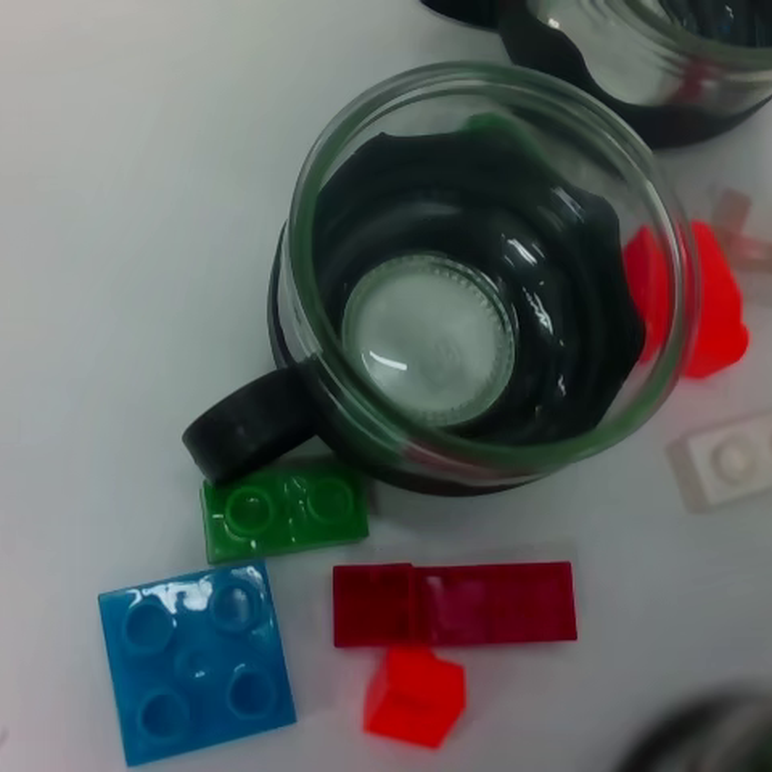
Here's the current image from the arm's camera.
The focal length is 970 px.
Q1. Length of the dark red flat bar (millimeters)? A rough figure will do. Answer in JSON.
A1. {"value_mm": 49}

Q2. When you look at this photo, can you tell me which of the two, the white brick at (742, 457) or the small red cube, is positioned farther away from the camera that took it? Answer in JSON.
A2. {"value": "white brick"}

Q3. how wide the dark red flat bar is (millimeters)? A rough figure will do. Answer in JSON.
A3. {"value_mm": 16}

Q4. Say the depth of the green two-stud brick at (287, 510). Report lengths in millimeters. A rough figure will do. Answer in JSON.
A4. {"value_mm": 194}

